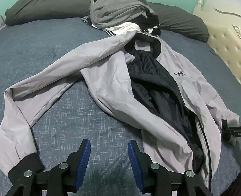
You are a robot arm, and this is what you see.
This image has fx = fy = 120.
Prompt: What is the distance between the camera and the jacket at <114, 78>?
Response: 323 mm

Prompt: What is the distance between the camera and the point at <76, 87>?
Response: 348 mm

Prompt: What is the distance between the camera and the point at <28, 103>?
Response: 263 mm

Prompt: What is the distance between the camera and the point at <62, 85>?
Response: 319 mm

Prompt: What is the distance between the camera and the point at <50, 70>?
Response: 270 mm

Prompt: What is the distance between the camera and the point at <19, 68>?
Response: 343 mm

